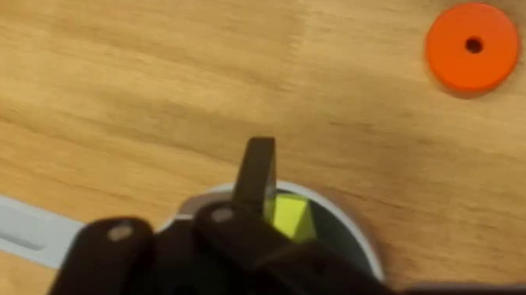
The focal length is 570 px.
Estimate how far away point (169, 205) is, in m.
0.26
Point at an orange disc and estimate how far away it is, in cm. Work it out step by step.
Position in the image: (471, 39)
Endpoints: (438, 80), (504, 14)
Size in pixels = √((504 - 438)² + (80 - 14)²) = 93 px
True size ≈ 3.7 cm
Depth = focal length × true size / size in pixels = 570 × 3.7 / 93 = 22.7 cm
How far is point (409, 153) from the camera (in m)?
0.24
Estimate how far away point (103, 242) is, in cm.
10.3
